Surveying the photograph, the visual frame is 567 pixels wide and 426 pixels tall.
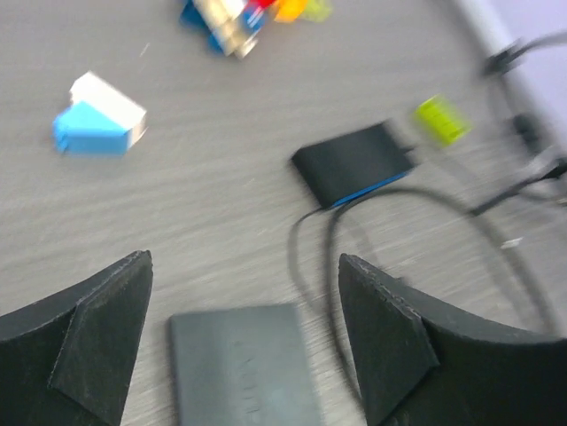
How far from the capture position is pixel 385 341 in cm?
10.1

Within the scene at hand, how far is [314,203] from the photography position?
1.283ft

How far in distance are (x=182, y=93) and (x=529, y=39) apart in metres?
0.65

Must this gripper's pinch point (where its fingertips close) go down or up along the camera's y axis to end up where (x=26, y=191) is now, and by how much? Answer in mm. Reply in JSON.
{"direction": "up", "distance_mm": 36}

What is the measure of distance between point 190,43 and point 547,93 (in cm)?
61.8

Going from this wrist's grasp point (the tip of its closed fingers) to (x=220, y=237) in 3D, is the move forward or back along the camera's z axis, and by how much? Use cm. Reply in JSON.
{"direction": "forward", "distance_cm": 18.4}

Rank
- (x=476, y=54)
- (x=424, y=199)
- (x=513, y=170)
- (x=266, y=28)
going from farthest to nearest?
(x=476, y=54) > (x=513, y=170) > (x=266, y=28) > (x=424, y=199)

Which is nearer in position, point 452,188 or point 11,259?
point 11,259

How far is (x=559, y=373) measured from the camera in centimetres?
5.1

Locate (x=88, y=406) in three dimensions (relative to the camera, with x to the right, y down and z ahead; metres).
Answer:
(-0.047, 0.047, 0.088)

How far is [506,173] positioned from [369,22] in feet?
0.98

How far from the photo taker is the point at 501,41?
67.5 centimetres

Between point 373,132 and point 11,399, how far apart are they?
0.42m

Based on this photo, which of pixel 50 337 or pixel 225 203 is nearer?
pixel 50 337

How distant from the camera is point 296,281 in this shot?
1.120 ft

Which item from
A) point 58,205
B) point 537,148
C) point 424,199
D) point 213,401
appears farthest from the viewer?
point 537,148

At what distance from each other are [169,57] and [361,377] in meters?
0.40

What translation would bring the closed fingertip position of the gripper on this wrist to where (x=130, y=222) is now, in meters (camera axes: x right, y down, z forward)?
(-0.111, -0.011, 0.159)

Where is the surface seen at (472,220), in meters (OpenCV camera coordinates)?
(0.222, 0.009, 0.470)

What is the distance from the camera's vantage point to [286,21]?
0.53m

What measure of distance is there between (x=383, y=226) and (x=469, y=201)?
144 millimetres

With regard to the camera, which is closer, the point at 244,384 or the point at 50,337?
the point at 50,337

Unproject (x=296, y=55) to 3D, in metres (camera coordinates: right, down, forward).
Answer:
(0.015, -0.203, 0.497)

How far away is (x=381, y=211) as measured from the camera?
0.42m

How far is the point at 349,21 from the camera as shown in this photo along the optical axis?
58.3 cm

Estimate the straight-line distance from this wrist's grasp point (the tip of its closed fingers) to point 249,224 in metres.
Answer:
0.20

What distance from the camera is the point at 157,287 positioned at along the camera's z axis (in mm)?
292
